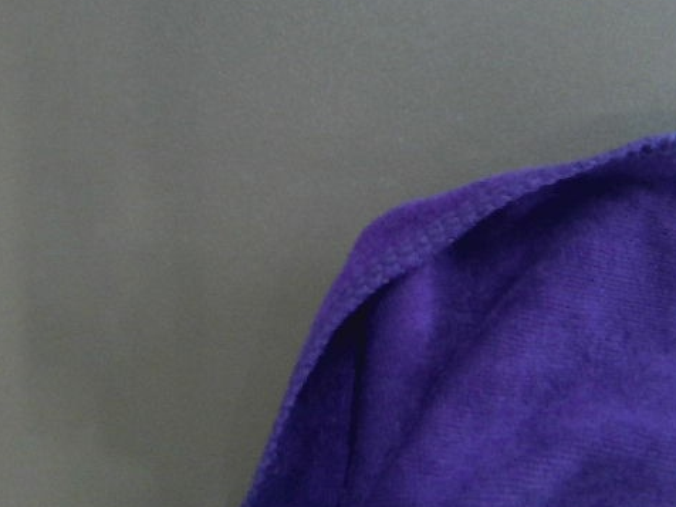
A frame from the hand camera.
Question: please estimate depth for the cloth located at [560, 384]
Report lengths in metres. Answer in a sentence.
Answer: In camera coordinates, the cloth located at [560, 384] has a depth of 0.151 m.

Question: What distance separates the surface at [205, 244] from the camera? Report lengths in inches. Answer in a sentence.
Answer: The surface at [205, 244] lies at roughly 6.5 in from the camera.

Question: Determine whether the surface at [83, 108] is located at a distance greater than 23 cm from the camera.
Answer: no

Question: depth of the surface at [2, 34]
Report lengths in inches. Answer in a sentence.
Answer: The range from the camera to the surface at [2, 34] is 6.3 in.

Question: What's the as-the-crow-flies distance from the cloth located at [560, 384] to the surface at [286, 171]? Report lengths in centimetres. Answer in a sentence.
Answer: A string stretched from the cloth located at [560, 384] to the surface at [286, 171] would measure 8.2 cm.

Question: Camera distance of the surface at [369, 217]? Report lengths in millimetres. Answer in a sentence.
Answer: The surface at [369, 217] appears at a camera distance of 166 mm.

